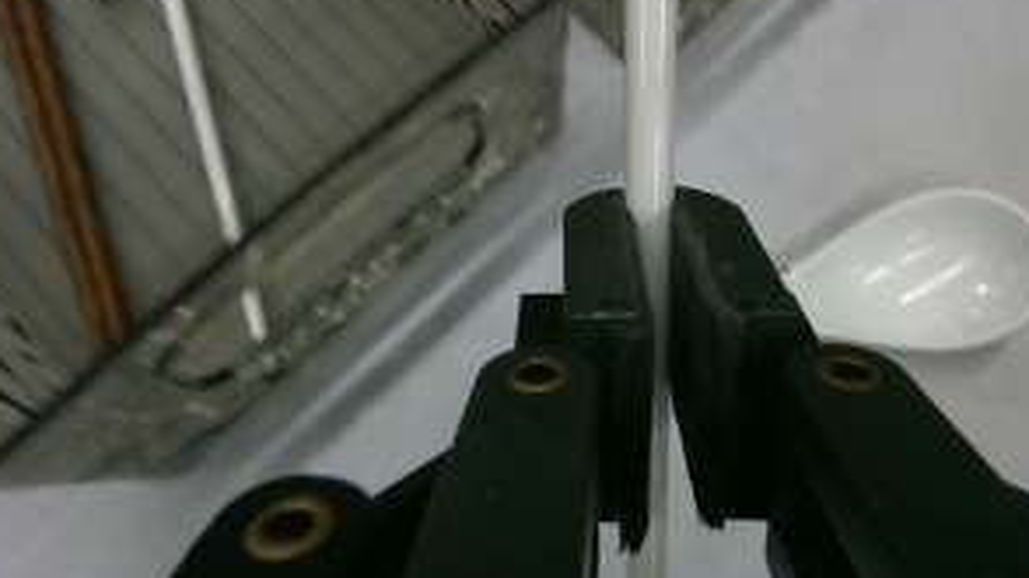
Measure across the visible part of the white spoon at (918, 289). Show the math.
Actual span ~ 4.1 cm
Opposite edges: (918, 197), (918, 348)
Span in pixels = 348 - 197 = 151 px
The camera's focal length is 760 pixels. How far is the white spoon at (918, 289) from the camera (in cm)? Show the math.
Distance from the camera = focal length * actual span / span in pixels = 760 * 4.1 / 151 = 20.6 cm
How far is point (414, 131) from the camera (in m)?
0.151
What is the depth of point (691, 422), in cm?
8.0
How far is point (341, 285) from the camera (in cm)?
18.0
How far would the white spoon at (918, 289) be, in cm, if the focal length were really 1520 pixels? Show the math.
Distance from the camera = focal length * actual span / span in pixels = 1520 * 4.1 / 151 = 41.3 cm
